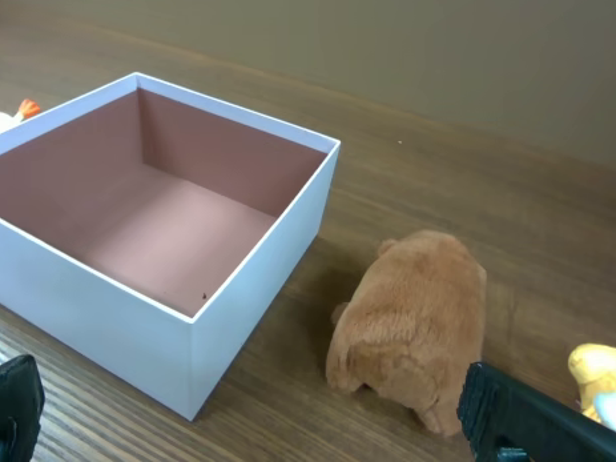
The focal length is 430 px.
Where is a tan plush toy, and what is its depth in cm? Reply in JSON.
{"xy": [406, 341], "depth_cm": 22.3}
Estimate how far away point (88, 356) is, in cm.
26.1
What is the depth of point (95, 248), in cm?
33.0
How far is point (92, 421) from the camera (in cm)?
23.4
